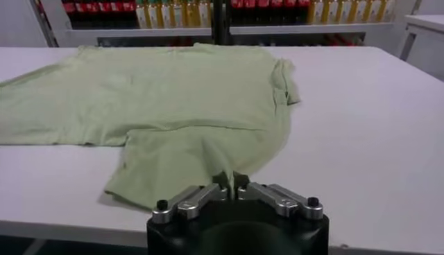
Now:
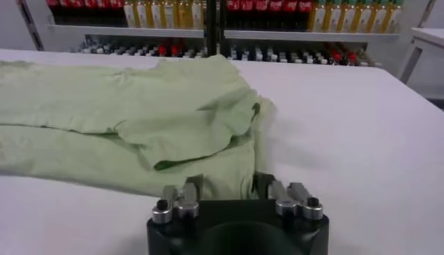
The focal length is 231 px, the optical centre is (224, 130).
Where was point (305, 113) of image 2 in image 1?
[313, 77]
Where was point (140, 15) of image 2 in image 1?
[151, 17]
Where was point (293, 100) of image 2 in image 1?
[301, 69]
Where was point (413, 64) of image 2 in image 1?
[408, 49]
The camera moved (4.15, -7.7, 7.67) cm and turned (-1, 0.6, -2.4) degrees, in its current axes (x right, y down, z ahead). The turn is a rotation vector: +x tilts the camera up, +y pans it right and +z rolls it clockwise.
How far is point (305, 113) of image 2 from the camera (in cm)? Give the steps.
Same point in image 1: (313, 77)
Lens distortion: small
Without the rotation = (313, 77) rotated by (1, -0.6, 2.4) degrees = (313, 77)
Shift in y = 77 - 113 = -36 px
Pixels from centre = 77 - 130 = -53 px
Depth = (focal length * move down - pixels from centre * move ahead) / shift = (231 * (-7.7) - (-53) * 7.67) / (-36) = (-1778.7 - (-406.51)) / (-36) = -1372.19 / (-36) = 38.1 cm
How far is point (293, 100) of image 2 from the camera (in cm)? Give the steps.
Same point in image 1: (301, 69)
Lens distortion: small
Without the rotation = (301, 69) rotated by (1, -0.6, 2.4) degrees = (301, 68)
Shift in y = 68 - 100 = -32 px
Pixels from centre = 68 - 130 = -62 px
Depth = (focal length * move down - pixels from centre * move ahead) / shift = (231 * (-7.7) - (-62) * 7.67) / (-32) = (-1778.7 - (-475.54)) / (-32) = -1303.16 / (-32) = 40.7 cm
